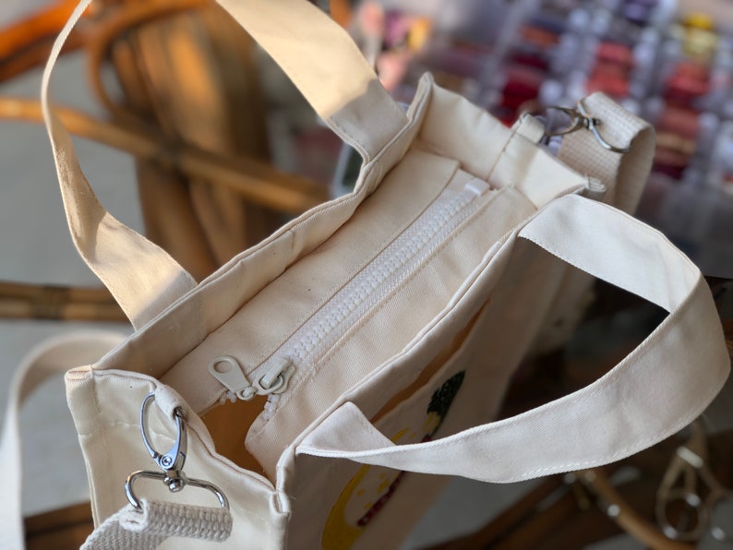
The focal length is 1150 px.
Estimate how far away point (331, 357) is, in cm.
47.3
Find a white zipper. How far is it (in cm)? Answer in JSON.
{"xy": [353, 300], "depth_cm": 48.7}
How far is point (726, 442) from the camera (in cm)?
59.8
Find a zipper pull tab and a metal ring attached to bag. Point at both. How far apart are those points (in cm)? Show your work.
Zipper pull tab: pixel (232, 377), depth ≈ 45.3 cm
Metal ring attached to bag: pixel (168, 461), depth ≈ 42.2 cm
Offset across the image ≈ 3.4 cm
Depth offset = 45.3 − 42.2 = 3.1 cm
Distance = √(offset across the image² + depth offset²) = √(3.4² + 3.1²) = 4.6 cm
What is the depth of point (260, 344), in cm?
46.8
